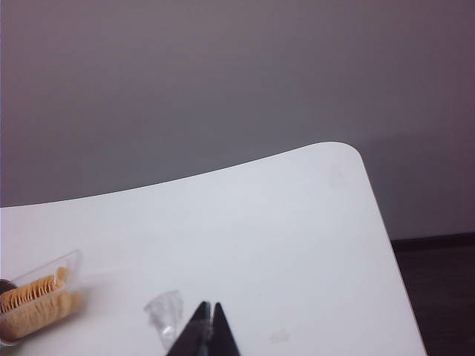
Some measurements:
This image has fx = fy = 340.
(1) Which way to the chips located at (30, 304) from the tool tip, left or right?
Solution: Left
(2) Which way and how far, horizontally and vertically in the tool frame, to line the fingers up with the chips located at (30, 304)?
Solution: Left 20.5 centimetres, down 20.2 centimetres
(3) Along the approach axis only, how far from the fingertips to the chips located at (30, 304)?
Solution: Approx. 15.3 centimetres
